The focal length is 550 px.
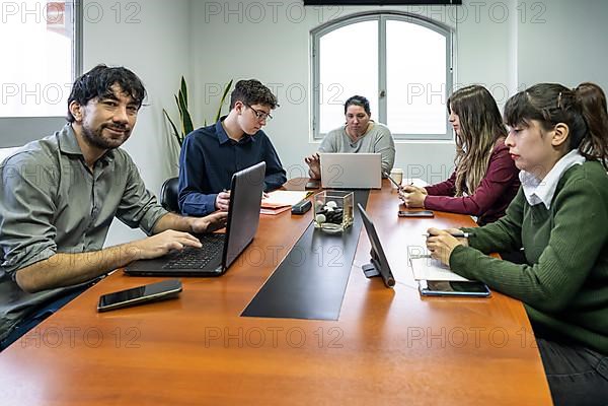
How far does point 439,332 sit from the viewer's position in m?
1.09

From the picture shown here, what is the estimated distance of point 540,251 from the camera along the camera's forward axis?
5.07ft

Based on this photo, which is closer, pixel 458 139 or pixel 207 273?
pixel 207 273

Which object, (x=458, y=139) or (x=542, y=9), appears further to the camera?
(x=542, y=9)

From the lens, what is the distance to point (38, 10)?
2873 mm

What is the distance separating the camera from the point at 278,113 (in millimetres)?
5316

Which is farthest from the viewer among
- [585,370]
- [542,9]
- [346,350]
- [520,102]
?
[542,9]

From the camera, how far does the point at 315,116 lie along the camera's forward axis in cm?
540

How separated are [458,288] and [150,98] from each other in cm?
363

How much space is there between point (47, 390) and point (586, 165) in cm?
129

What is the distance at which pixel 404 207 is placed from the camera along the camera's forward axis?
8.31ft

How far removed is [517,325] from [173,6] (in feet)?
14.8

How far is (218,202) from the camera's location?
236 centimetres

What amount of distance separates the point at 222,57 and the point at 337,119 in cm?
127

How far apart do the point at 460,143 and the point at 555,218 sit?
1311mm

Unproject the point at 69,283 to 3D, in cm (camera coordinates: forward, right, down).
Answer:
(157, -67, 23)

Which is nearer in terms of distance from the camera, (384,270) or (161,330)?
(161,330)

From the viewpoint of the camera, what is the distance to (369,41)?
5.30m

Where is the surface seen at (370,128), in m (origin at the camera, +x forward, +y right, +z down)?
(4.22, 0.51, -0.57)

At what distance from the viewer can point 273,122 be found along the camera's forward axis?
5.35m

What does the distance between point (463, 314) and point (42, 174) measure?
1280 mm

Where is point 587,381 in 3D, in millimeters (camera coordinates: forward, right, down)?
(1257, 647, 406)

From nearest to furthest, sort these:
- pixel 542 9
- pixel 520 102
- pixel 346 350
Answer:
pixel 346 350, pixel 520 102, pixel 542 9
